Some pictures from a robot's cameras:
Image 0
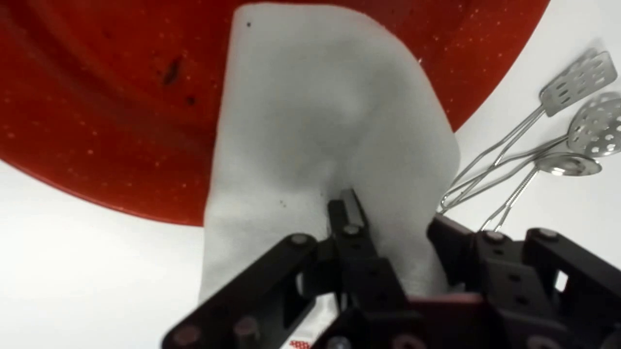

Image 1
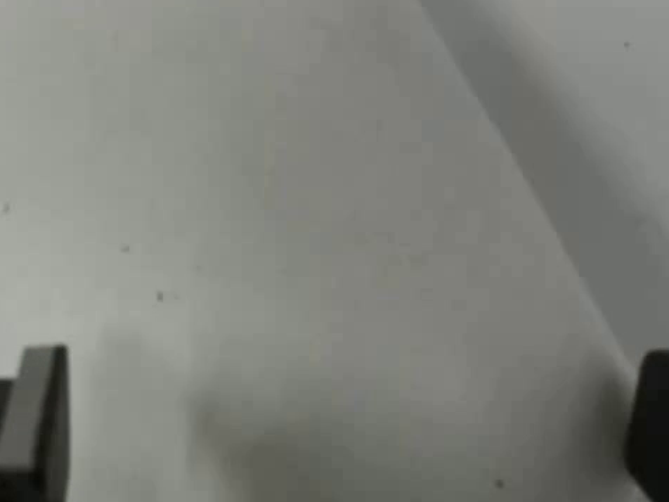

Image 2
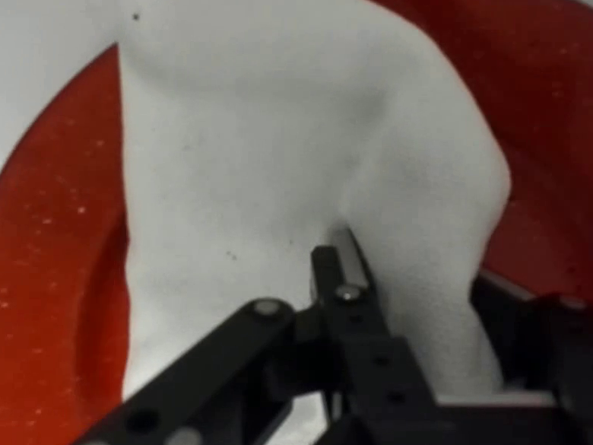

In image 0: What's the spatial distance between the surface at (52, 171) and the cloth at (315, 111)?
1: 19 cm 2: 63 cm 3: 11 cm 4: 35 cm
3
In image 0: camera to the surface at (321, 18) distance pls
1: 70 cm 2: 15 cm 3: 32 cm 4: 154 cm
2
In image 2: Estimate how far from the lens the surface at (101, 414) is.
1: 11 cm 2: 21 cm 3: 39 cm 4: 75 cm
2
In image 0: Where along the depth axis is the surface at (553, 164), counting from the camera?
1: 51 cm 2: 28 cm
2
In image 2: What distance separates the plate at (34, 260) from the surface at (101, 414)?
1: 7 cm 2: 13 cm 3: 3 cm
1
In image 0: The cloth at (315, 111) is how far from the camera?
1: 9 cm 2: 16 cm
2
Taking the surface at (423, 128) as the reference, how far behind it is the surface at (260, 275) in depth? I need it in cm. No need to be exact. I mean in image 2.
3 cm
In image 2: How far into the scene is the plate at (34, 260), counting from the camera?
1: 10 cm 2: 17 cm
2
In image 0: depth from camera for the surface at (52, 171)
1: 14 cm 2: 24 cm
1
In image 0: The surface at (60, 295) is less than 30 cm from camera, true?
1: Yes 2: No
1
